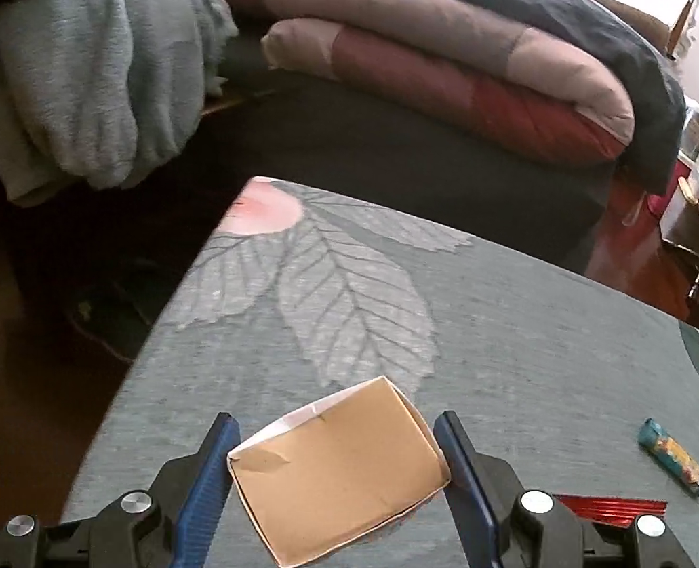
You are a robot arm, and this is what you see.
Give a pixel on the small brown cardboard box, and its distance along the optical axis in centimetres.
column 337, row 482, 10 centimetres

